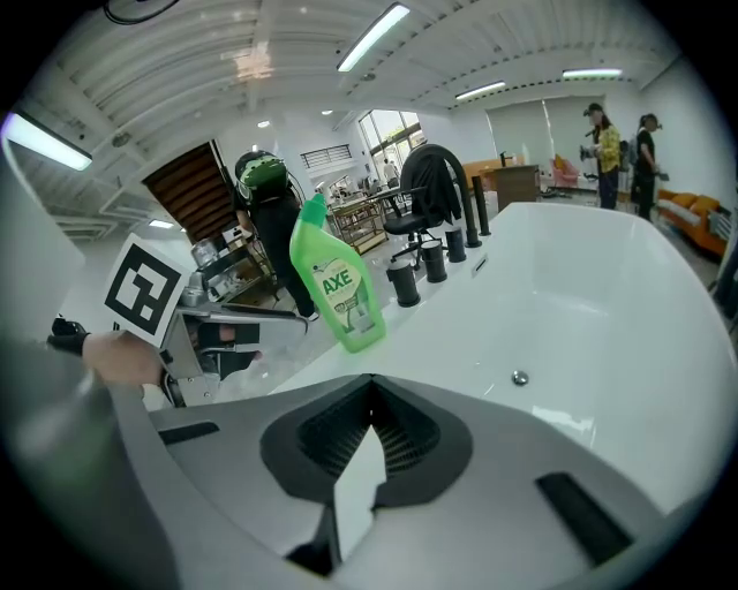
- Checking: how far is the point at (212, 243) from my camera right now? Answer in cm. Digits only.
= 260.7
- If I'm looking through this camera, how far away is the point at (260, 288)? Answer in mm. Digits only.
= 2342
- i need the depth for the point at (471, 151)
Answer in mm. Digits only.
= 3649
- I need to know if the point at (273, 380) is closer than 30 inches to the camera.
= No
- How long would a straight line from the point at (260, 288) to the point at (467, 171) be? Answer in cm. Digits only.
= 565.6
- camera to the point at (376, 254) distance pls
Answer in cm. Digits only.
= 240.1
